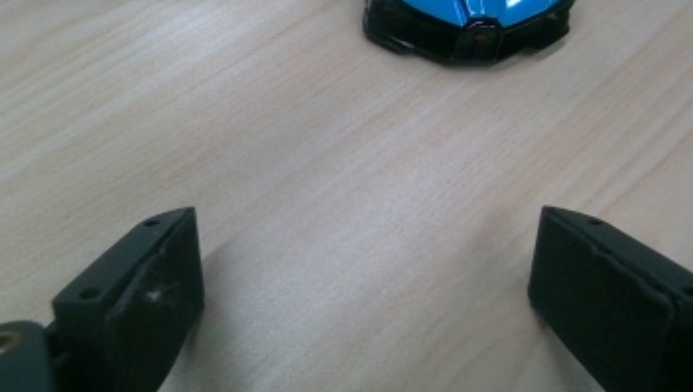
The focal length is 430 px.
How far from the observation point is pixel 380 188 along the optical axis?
11.6 centimetres

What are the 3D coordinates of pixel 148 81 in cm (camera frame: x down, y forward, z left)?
(-3.6, 13.1, 6.2)

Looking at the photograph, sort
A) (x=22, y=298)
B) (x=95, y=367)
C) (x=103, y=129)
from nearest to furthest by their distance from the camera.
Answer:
(x=95, y=367) < (x=22, y=298) < (x=103, y=129)

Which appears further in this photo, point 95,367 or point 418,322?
point 418,322

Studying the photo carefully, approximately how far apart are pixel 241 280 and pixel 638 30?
15.6 centimetres

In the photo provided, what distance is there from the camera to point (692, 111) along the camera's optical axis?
0.444 ft

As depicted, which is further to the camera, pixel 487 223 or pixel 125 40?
pixel 125 40

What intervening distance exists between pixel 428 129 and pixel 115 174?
0.294 feet

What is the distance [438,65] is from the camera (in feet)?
0.458

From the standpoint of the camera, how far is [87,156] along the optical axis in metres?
0.117

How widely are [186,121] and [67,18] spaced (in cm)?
6.6

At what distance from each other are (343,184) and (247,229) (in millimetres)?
28

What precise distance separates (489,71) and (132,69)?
11.4 centimetres

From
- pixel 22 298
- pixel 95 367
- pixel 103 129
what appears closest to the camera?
pixel 95 367

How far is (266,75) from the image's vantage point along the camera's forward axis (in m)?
0.134

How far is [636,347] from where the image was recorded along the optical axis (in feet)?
0.215

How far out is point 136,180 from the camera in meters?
0.114

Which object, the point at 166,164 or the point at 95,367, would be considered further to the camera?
the point at 166,164

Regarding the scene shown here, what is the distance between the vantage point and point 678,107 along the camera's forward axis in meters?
0.136

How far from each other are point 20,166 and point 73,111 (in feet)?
0.072

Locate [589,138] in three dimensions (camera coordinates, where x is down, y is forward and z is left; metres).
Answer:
(-0.017, 0.128, -0.071)

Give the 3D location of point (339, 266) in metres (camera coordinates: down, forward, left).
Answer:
(0.017, 0.105, 0.002)

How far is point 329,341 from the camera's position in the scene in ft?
0.316
